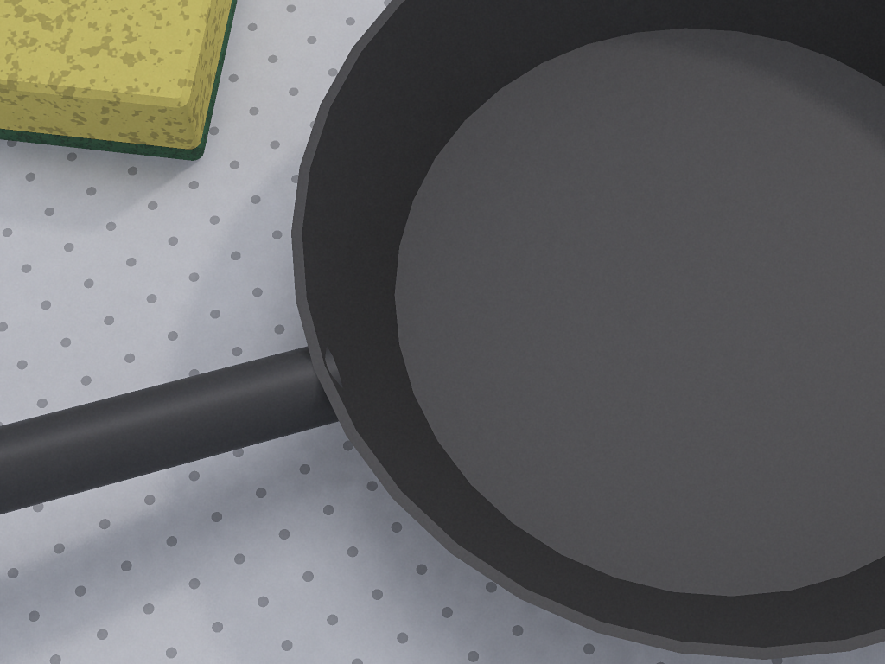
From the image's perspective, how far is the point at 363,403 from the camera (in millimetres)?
452

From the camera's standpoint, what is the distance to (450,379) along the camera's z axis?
0.487 meters

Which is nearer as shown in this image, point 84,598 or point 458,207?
point 84,598

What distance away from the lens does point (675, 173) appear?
514mm

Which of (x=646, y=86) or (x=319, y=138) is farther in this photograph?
(x=646, y=86)

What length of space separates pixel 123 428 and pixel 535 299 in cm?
13.4

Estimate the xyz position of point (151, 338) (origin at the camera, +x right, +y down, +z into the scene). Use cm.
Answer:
(-8.7, 0.2, 49.8)

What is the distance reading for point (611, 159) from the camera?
517 millimetres

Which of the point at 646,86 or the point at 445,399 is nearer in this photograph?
the point at 445,399

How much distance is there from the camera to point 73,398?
1.610 ft

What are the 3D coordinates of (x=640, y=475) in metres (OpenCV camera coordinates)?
(0.056, 0.041, 0.475)

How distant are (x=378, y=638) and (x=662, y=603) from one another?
79mm

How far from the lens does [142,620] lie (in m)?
0.463

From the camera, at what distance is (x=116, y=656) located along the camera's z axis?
0.459 metres

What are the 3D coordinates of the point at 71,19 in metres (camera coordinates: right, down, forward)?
(-0.112, -0.094, 0.504)

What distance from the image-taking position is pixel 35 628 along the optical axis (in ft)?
1.519

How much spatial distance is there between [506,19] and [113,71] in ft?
0.395

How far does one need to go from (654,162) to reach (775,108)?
4.3cm

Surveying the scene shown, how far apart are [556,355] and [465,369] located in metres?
0.027

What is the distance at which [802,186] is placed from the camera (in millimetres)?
512

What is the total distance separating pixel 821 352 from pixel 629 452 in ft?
0.214
